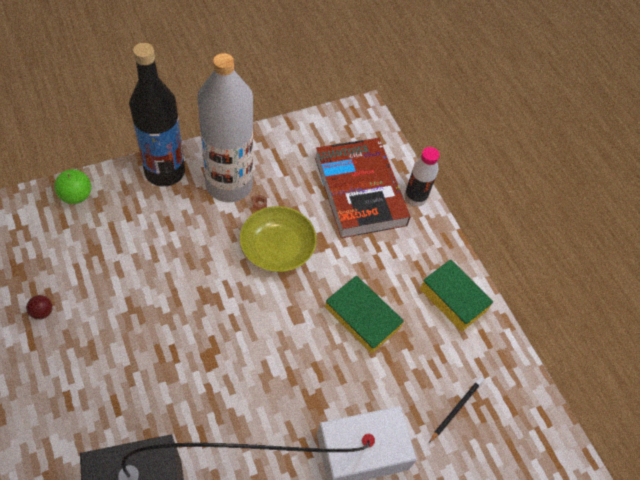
<question>How much farther from the camera is the surface at (629, 292) than the sponge at (456, 295) (metres)? Digits only.</question>
<answer>1.19</answer>
<question>Which is at a greater distance from the camera, the ball at (39, 307) or the book at (361, 187)?</question>
<answer>book</answer>
<question>Find the distance between the bottle at (422, 177) and the camera. [metres] Digits only.</question>
<answer>1.23</answer>
<question>between the surface at (164, 126) and the surface at (632, 7) which is further from camera</question>
<answer>surface at (632, 7)</answer>
<question>how far between the sponge at (456, 295) and the surface at (632, 7)
[metres] Digits only.</question>
<answer>2.59</answer>
<question>Which of the surface at (317, 148) or the surface at (229, 402) is the shorter distance from the camera?</question>
<answer>surface at (229, 402)</answer>
<question>Is the surface at (422, 174) out past 0.64 metres from the camera? Reply YES or NO.</question>
<answer>YES</answer>
<question>distance camera the surface at (232, 317)
[metres] Digits only.</question>
<answer>1.15</answer>
